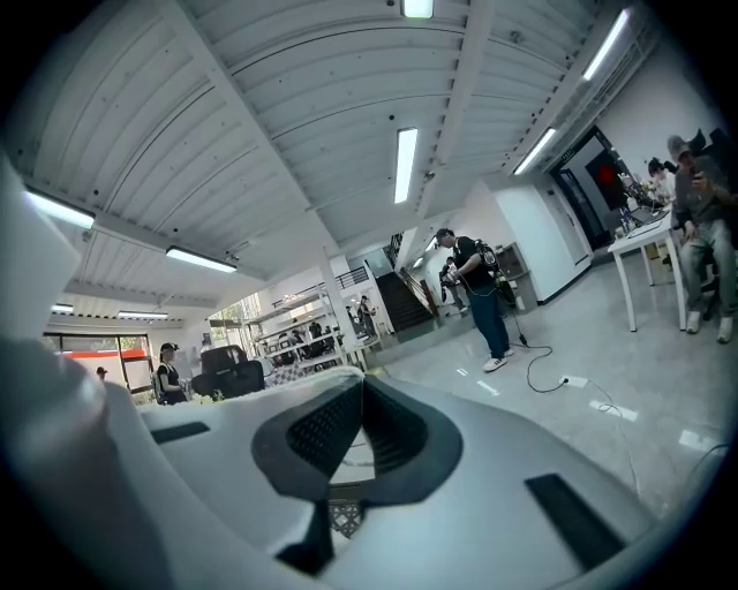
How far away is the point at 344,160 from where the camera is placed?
1849 millimetres

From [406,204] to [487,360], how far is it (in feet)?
10.16

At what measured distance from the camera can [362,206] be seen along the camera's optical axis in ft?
9.52

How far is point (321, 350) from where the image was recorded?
12.418ft

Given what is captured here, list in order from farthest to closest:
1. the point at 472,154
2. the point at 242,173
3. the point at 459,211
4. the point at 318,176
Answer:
the point at 459,211
the point at 472,154
the point at 318,176
the point at 242,173

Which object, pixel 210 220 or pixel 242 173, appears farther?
pixel 210 220

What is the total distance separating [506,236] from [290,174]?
3.87m

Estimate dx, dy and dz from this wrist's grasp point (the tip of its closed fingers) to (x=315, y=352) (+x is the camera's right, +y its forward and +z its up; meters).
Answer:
(-1.153, 3.651, -1.350)

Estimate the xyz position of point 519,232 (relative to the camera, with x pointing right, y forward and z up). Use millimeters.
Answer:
(2973, 2635, 1137)

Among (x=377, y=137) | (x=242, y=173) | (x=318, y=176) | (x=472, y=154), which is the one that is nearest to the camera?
(x=242, y=173)

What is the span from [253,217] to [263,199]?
356 mm

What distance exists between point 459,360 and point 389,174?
9.718 ft

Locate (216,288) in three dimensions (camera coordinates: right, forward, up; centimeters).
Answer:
(-351.8, 333.5, 4.6)

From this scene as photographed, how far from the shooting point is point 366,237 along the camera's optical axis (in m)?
3.79

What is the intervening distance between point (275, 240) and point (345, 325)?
2147 millimetres

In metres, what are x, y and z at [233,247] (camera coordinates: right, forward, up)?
(-2.243, 2.478, 0.736)

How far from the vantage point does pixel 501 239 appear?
3042 mm

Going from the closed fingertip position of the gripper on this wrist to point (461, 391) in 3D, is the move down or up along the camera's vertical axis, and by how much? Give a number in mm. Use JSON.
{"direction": "down", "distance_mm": 998}

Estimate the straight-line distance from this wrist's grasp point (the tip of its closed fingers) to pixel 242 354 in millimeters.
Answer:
1394

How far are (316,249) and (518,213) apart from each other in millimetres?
4370

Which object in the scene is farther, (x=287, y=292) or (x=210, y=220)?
(x=287, y=292)

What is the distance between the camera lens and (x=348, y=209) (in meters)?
2.84

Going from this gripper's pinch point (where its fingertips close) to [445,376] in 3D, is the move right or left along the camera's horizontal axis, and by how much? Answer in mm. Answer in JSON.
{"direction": "right", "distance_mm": 1035}

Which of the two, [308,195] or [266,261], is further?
[266,261]

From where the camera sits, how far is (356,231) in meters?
3.65

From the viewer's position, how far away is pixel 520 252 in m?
2.67

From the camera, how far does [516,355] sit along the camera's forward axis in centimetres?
160.8
